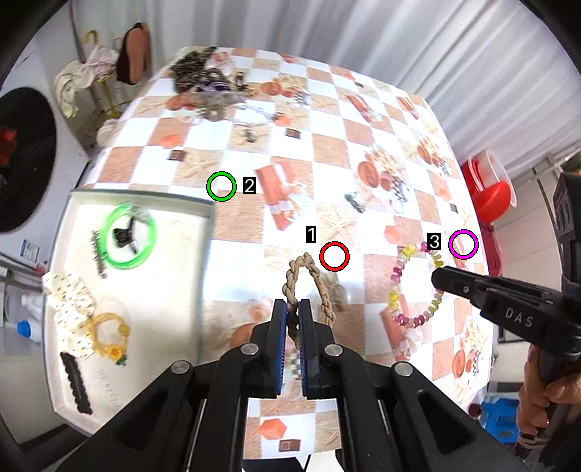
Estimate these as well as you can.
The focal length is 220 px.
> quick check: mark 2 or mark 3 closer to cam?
The nearer to the camera, of mark 2 and mark 3, is mark 2.
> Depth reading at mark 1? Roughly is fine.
The camera sees mark 1 at a depth of 27cm.
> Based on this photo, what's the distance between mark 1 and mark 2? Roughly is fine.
The segment joining mark 1 and mark 2 has a length of 17cm.
